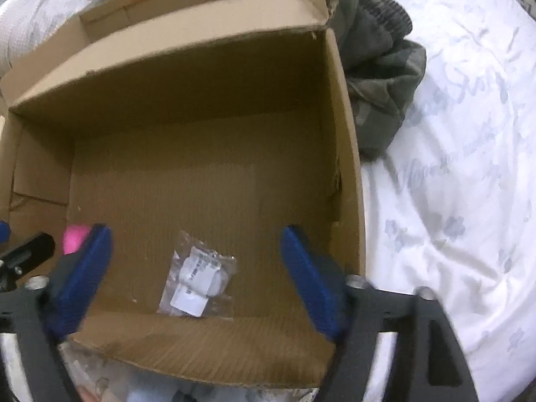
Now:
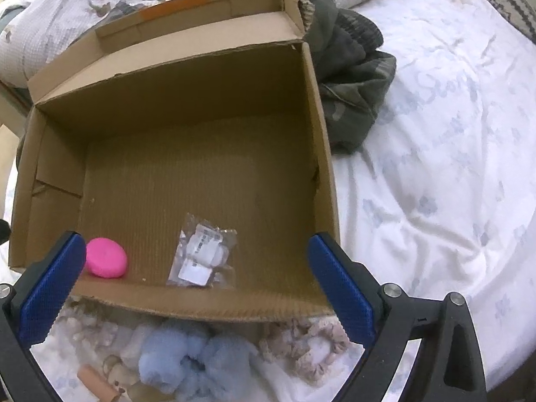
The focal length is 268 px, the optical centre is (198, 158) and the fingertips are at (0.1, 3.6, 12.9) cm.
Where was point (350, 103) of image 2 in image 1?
[377, 104]
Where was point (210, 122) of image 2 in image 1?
[209, 121]
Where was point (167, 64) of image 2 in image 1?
[156, 55]
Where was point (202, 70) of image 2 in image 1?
[198, 62]
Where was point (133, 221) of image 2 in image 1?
[121, 237]
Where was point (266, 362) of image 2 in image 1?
[265, 400]
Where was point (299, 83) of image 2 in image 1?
[318, 78]
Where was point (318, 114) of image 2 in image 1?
[346, 118]
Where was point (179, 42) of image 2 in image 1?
[171, 28]
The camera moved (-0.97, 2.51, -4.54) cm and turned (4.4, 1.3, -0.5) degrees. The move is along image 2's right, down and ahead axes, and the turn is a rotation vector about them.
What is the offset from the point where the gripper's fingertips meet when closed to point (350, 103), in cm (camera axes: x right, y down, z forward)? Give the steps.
Match in image 1: (377, 104)
Lens distortion: noticeable, but triangulation still works here
With the camera's turn undone = (377, 104) rotated by (-4.4, -1.3, 0.5) degrees = (367, 127)
Disparity in y = 127 - 103 = 24 px
Pixels from centre = 127 - 158 = -31 px
Depth = (focal length * move down - pixels from centre * move ahead) / disparity = (268 * 2.51 - (-31) * (-4.54)) / 24 = (672.68 - 140.74) / 24 = 531.94 / 24 = 22.2 cm
Right of the camera: about 14.4 cm
Down from the camera: about -5.2 cm
From the fingertips = (right, down, depth) - fingertips = (14.4, -5.2, 22.2) - (0.1, 3.6, 12.9) = (14.3, -8.8, 9.3) cm
If I closed now, would that point be between the fingertips? no
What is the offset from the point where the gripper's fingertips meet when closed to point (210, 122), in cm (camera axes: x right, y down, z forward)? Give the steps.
Match in image 1: (209, 121)
Lens distortion: small
With the camera's turn undone = (209, 121) rotated by (-4.4, -1.3, 0.5) degrees = (203, 142)
Disparity in y = 142 - 122 = 20 px
Pixels from centre = 142 - 158 = -16 px
Depth = (focal length * move down - pixels from centre * move ahead) / disparity = (268 * 2.51 - (-16) * (-4.54)) / 20 = (672.68 - 72.64) / 20 = 600.04 / 20 = 30.0 cm
Right of the camera = (x - centre x) * depth / focal length = (210 - 198) * 30.0 / 268 = 1.3 cm
Down from the camera = (y - centre y) * depth / focal length = (122 - 158) * 30.0 / 268 = -4.0 cm
From the fingertips = (right, down, depth) - fingertips = (1.3, -4.0, 30.0) - (0.1, 3.6, 12.9) = (1.2, -7.6, 17.1) cm
If I closed now, would that point be between the fingertips? no
